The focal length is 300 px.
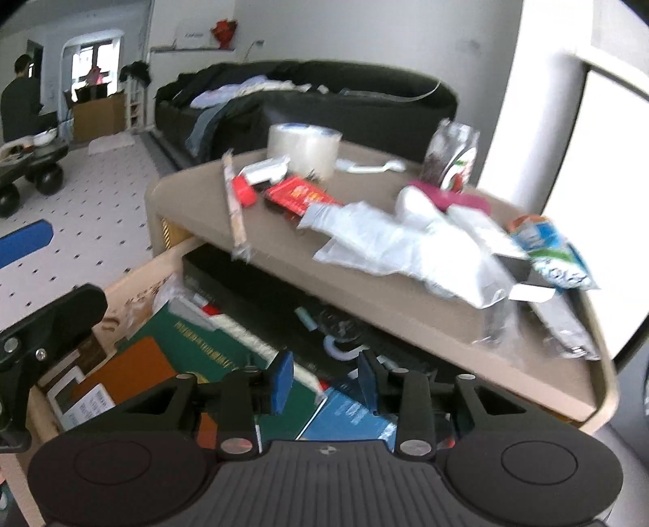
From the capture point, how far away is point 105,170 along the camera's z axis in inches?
54.95

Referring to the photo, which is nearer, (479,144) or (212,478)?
(212,478)

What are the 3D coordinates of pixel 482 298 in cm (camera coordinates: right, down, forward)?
(9.9, 0.6, 17.2)

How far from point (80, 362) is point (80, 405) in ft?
0.203

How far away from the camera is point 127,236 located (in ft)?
2.973

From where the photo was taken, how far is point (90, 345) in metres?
0.224

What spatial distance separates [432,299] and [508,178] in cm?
90.3

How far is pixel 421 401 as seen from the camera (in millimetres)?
74

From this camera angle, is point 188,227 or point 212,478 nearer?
point 212,478

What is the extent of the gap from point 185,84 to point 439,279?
256.1 centimetres

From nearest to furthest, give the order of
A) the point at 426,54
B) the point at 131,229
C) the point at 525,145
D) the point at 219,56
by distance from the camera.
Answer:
the point at 525,145
the point at 131,229
the point at 426,54
the point at 219,56

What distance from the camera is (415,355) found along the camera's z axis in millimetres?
224

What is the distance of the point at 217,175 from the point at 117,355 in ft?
0.693

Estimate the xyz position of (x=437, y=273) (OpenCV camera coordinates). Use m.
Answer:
(0.066, -0.009, 0.168)

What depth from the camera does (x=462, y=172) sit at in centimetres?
35.6

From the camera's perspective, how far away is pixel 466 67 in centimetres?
109.3

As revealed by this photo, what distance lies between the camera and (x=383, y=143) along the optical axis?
3.225ft

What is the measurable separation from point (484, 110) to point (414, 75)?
0.384 metres

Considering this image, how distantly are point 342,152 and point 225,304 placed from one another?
1.082 feet

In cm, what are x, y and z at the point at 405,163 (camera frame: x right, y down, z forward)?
(13.2, -20.7, 45.6)

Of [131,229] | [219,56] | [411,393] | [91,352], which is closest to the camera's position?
[411,393]

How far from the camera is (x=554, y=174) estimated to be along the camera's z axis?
0.677 meters
